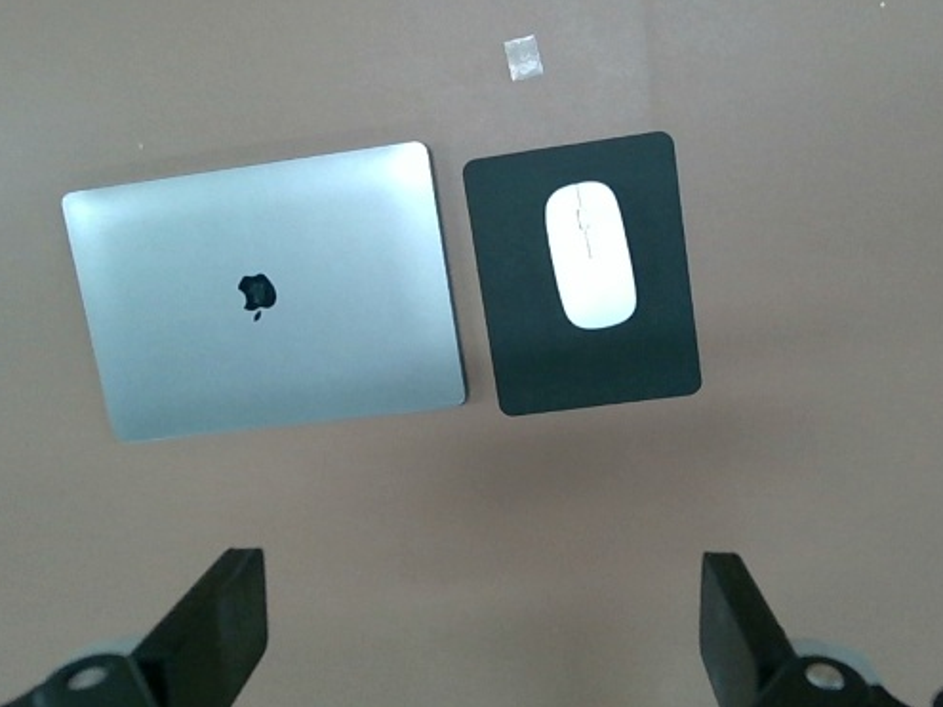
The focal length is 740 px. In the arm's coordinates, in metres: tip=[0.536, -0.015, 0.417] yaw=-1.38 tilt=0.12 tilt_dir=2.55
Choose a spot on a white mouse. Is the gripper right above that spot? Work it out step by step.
White mouse: at (591, 262)
Spot straight below the gripper: (565, 274)
Offset right in the picture ≈ 0.021 m
Offset up in the picture ≈ 0.009 m
Picture right, in the arm's axes = (cos(yaw), sin(yaw)) = (cos(-1.38), sin(-1.38)) = (0.190, -0.982)
Picture up, in the arm's axes = (-sin(yaw), cos(yaw)) = (0.982, 0.190)
Move = offset right × picture right + offset up × picture up = 0.021 × (0.190, -0.982) + 0.009 × (0.982, 0.190) = (0.013, -0.019) m
New position = tip + move = (0.536, -0.015) + (0.013, -0.019) = (0.549, -0.034) m
Distance to move = √(0.013² + (-0.019)²) = 0.023 m
Lined up (within 0.02 m)? 0.023 ≥ 0.02, so no
